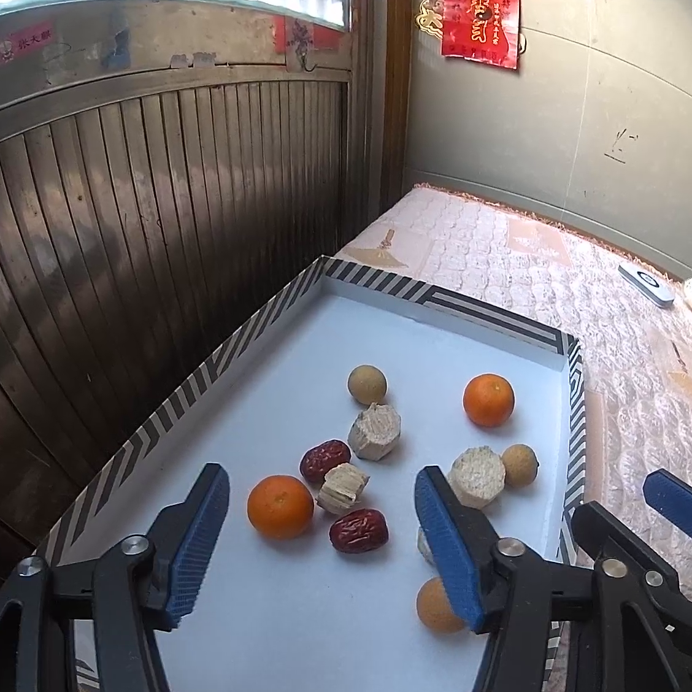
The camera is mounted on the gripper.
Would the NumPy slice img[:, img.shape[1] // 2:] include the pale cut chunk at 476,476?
yes
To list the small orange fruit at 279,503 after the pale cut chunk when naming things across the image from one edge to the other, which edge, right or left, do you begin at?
right
